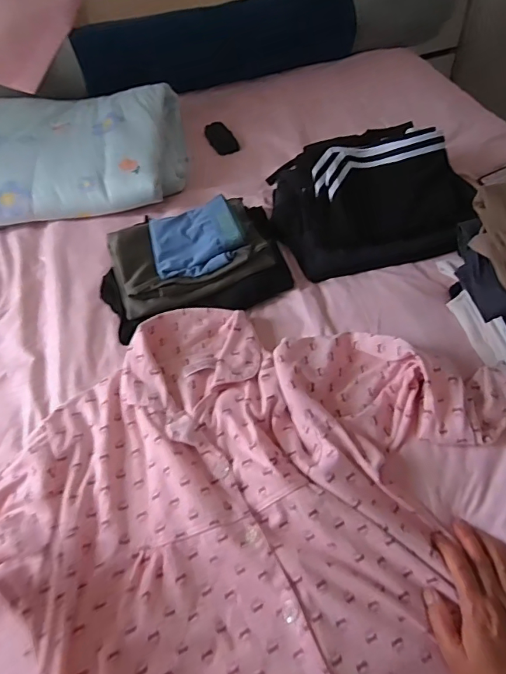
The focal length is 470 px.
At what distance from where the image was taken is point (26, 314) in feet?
2.42

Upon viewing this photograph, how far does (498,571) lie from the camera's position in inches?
19.80

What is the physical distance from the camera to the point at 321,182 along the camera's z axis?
0.73 meters

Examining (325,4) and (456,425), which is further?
(325,4)

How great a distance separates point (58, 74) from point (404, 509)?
43.01 inches

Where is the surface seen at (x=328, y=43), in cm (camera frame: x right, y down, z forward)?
(19.8, -77.1, 113.0)

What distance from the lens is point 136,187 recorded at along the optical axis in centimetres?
82.4

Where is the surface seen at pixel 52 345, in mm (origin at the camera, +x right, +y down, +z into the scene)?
(-294, 9, 693)

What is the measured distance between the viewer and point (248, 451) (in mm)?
567

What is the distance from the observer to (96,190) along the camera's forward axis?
837 mm

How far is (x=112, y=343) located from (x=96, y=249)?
8.35 inches

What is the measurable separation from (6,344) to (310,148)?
591 millimetres

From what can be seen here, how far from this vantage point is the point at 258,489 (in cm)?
54.9

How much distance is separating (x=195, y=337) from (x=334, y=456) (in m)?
0.26

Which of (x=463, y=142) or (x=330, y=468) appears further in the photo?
(x=463, y=142)

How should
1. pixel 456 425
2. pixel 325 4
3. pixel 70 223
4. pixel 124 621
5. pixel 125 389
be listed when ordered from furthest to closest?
pixel 325 4 → pixel 70 223 → pixel 125 389 → pixel 456 425 → pixel 124 621

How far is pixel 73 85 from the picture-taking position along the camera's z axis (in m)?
1.02

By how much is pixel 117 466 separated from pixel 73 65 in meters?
0.93

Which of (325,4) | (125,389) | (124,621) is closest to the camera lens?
(124,621)

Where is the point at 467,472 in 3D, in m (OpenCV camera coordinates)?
(0.247, 0.152, 0.555)

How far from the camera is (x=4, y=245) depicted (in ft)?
2.81

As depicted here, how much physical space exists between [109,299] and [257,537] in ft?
1.34

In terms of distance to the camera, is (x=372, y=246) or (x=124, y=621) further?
(x=372, y=246)
